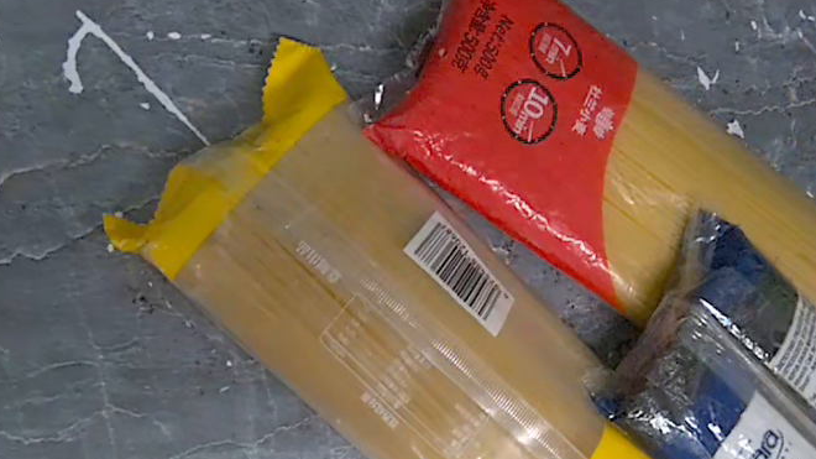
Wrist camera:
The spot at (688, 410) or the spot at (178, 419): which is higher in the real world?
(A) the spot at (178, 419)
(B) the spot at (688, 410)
(B)
